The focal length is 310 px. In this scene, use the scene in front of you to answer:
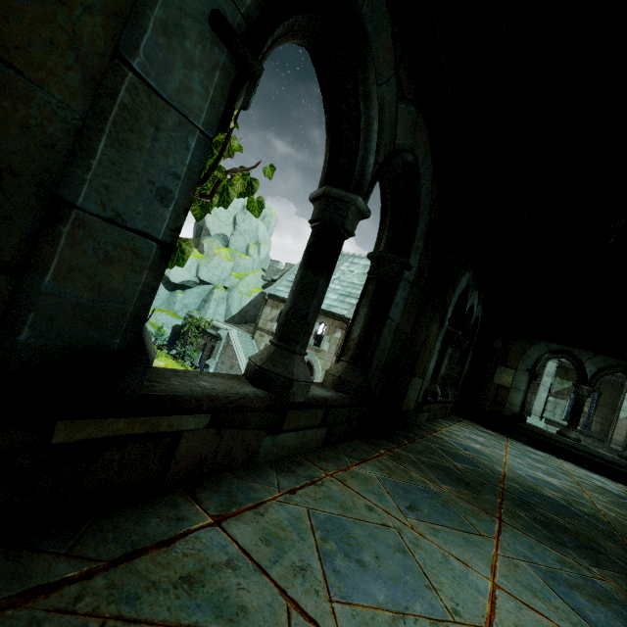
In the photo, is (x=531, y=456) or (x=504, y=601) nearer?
(x=504, y=601)

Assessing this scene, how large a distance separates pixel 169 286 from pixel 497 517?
31.5 meters

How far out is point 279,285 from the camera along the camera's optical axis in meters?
26.9

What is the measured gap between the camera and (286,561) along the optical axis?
1062mm

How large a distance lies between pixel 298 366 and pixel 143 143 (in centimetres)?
123

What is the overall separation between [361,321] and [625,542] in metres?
2.77

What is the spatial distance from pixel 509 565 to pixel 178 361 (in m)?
25.9

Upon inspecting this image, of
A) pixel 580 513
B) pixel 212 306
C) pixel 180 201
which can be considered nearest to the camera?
pixel 180 201

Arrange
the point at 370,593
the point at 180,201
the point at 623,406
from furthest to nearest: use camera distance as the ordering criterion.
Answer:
the point at 623,406 > the point at 370,593 > the point at 180,201

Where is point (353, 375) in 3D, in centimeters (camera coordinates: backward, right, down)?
(-248, 31, 49)

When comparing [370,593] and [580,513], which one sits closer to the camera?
[370,593]

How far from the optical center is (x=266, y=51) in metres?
1.20

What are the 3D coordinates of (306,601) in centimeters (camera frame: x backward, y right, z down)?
(-94, -2, 86)

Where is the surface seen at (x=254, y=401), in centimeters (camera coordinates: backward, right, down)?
(-146, -28, 41)

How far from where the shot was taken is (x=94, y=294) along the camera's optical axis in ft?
2.81

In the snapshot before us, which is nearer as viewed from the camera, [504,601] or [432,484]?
[504,601]

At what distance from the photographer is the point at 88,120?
756mm

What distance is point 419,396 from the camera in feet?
13.7

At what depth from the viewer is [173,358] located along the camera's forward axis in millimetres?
24328

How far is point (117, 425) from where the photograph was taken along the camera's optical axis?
101cm

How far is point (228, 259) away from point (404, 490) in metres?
31.0

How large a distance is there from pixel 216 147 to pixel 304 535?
5.56 ft

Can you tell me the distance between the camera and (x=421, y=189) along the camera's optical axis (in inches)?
97.2
